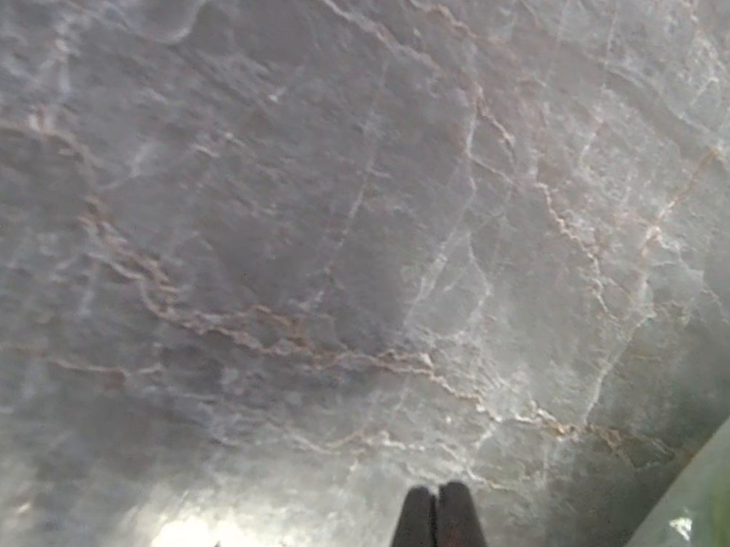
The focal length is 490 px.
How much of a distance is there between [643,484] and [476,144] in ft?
0.423

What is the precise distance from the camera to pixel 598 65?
0.120m

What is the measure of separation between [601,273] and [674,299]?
3.6cm

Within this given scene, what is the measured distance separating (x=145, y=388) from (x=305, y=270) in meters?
0.036

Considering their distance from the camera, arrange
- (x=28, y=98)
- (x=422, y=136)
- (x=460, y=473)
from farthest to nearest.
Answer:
(x=460, y=473)
(x=422, y=136)
(x=28, y=98)

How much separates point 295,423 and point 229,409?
0.014m

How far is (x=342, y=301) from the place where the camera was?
0.359ft

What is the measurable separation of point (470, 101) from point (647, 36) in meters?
0.060

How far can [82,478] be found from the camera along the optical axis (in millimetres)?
99

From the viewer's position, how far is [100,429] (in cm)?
9.8

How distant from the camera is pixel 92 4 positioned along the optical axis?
8.3cm

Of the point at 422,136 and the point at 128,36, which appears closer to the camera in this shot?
the point at 128,36

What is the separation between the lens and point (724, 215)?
5.95 inches

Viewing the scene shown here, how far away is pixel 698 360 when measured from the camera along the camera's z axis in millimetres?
162

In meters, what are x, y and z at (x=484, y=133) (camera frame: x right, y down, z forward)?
(0.029, -0.031, 0.113)

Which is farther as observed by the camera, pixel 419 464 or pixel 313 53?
pixel 419 464

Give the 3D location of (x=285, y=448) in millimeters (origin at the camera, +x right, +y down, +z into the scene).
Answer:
(-16, 35, 112)

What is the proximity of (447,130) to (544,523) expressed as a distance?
0.114 m

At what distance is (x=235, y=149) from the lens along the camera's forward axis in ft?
0.311

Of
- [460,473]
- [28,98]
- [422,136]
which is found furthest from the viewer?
[460,473]

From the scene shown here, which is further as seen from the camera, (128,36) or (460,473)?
(460,473)

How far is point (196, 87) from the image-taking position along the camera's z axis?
0.090m

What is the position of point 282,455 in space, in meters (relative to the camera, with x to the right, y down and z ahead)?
(-0.017, 0.036, 0.112)
